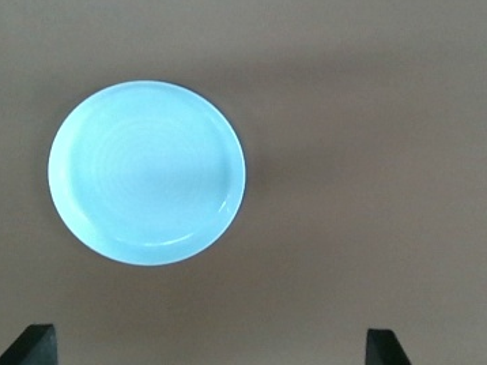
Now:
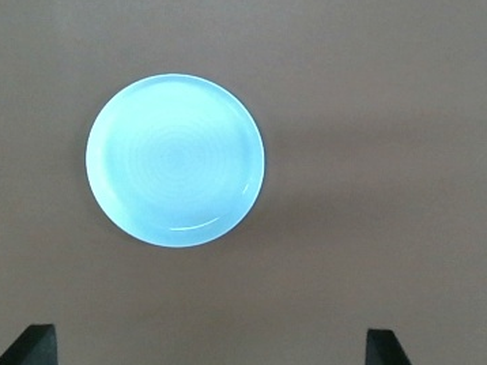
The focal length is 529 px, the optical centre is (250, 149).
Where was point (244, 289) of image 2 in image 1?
[226, 301]
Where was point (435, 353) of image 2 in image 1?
[424, 352]
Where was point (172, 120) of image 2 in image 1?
[142, 129]
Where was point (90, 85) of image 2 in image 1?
[48, 93]
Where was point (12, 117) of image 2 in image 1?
out of view
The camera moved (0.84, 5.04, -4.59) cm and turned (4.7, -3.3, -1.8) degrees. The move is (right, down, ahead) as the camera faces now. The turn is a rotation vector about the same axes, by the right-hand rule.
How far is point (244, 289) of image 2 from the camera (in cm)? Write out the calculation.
Match in image 1: (226, 301)
Lens distortion: small
With the camera's turn undone = (226, 301) rotated by (-4.7, 3.3, 1.8) degrees = (251, 349)
Parallax in y = 349 − 289 = 60 px
Pixels from centre = 349 − 149 = 200 px
Depth = (focal length × move down − pixels from centre × move ahead) / parallax = (529 × 5.04 − 200 × (-4.59)) / 60 = (2666.16 − (-918)) / 60 = 3584.16 / 60 = 59.7 cm
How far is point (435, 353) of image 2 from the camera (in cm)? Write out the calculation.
Match in image 1: (424, 352)
Lens distortion: small
With the camera's turn undone = (424, 352) rotated by (-4.7, 3.3, 1.8) degrees = (458, 415)
Parallax in y = 415 − 353 = 62 px
Pixels from centre = 415 − 149 = 266 px
Depth = (focal length × move down − pixels from centre × move ahead) / parallax = (529 × 5.04 − 266 × (-4.59)) / 62 = (2666.16 − (-1220.94)) / 62 = 3887.1 / 62 = 62.7 cm
